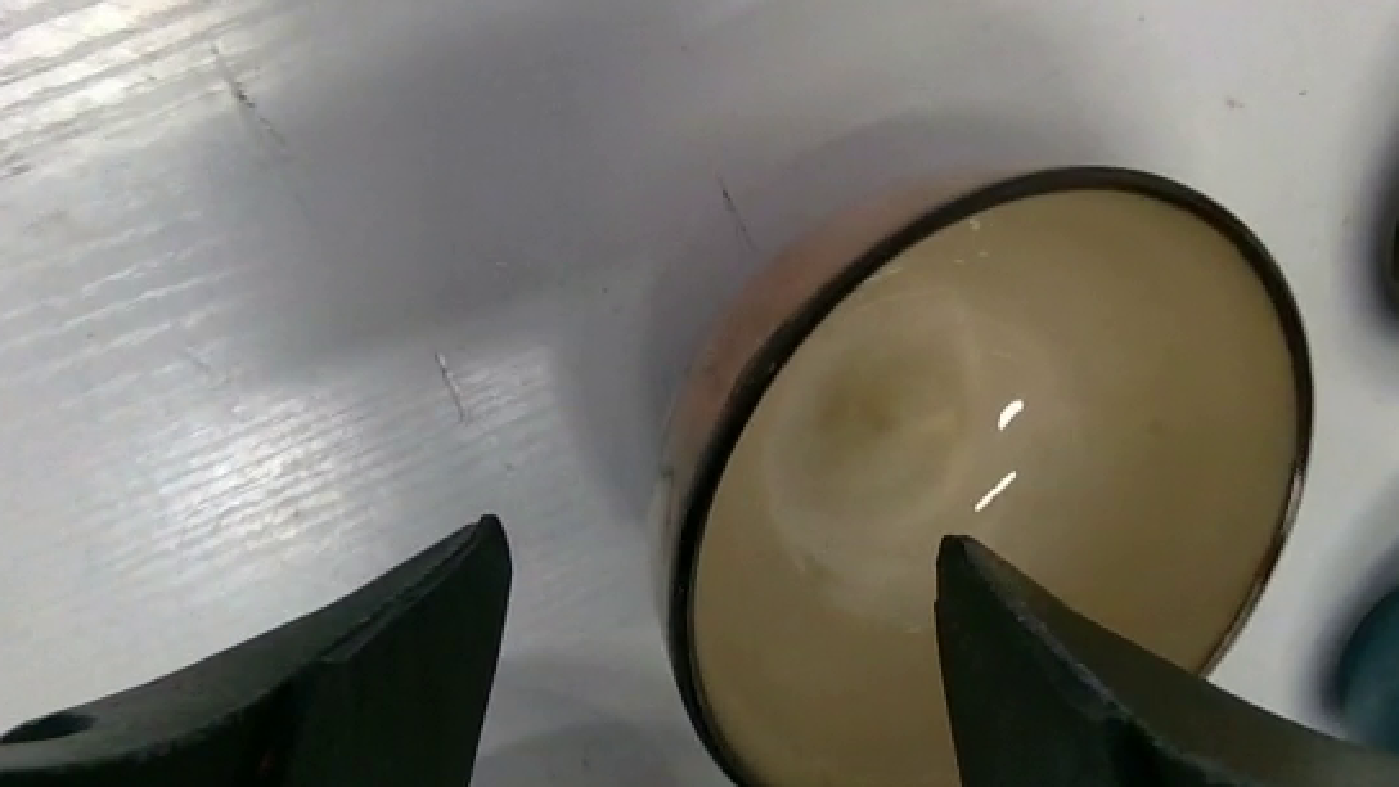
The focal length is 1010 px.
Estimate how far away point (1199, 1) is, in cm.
22.0
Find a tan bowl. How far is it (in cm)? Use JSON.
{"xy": [1047, 363], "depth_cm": 22.1}
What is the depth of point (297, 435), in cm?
18.7
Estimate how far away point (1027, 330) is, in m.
0.217
